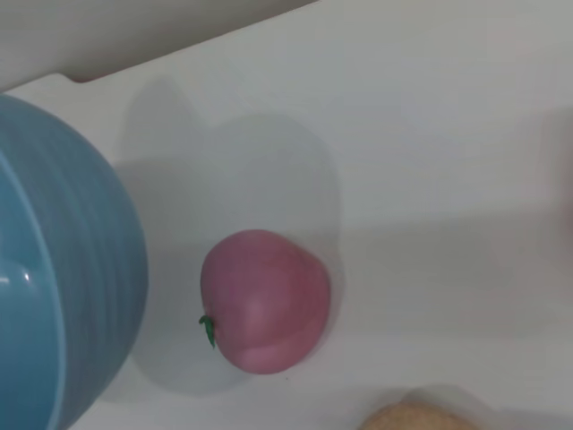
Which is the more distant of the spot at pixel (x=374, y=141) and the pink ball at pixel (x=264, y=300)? The spot at pixel (x=374, y=141)
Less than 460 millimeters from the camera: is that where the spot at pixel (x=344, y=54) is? Yes
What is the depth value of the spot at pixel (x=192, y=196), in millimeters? 327 millimeters
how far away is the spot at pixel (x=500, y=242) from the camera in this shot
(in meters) 0.230 meters
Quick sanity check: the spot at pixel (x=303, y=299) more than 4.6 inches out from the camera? Yes
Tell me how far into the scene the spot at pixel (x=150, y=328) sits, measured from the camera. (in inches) 12.3 inches
